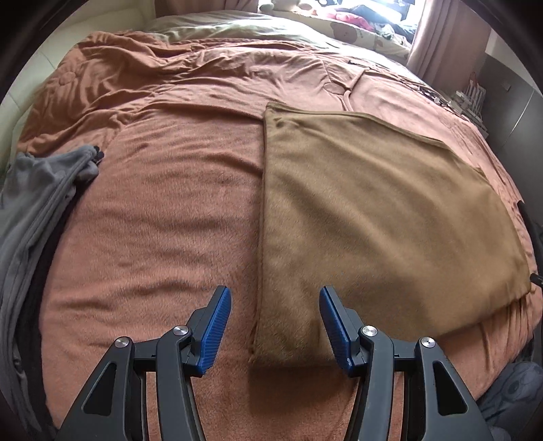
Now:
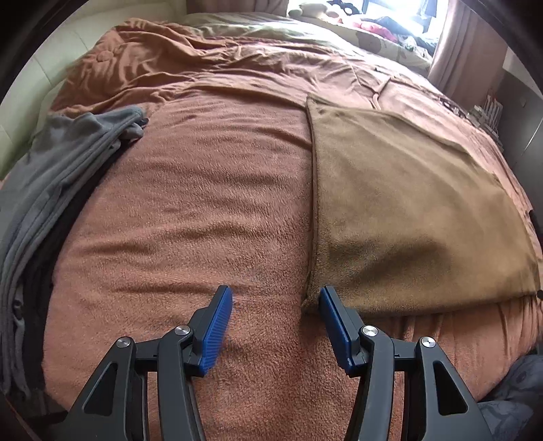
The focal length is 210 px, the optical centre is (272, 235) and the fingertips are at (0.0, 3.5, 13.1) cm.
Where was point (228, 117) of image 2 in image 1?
[179, 143]
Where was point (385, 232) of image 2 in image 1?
[341, 272]
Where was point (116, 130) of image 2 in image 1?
[69, 177]
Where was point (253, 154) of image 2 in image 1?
[199, 191]
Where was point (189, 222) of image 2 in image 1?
[140, 277]
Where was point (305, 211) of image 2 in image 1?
[250, 257]
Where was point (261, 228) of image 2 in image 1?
[204, 282]
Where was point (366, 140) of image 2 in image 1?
[328, 154]
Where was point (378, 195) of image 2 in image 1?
[336, 224]
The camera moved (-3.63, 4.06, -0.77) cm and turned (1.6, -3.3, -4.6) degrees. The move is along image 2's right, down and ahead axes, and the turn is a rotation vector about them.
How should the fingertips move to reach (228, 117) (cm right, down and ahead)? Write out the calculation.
Same point in image 1: (179, 143)
Lens distortion: too large to triangulate
Depth ≈ 25.0 cm
Right of the camera ≈ -6.1 cm
Down from the camera ≈ -16.2 cm
From the fingertips = (right, down, depth) − fingertips = (-6.1, -16.2, 25.0) − (0.0, 3.5, 13.1) = (-6.1, -19.7, 11.9) cm
Between the fingers? no
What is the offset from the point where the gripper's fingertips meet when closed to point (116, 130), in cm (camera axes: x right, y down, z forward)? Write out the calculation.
Same point in image 1: (69, 177)
Lens distortion: too large to triangulate
Depth ≈ 16.3 cm
Right of the camera ≈ -17.4 cm
Down from the camera ≈ -11.8 cm
From the fingertips = (right, down, depth) − fingertips = (-17.4, -11.8, 16.3) − (0.0, 3.5, 13.1) = (-17.4, -15.3, 3.2) cm
Between the fingers? no
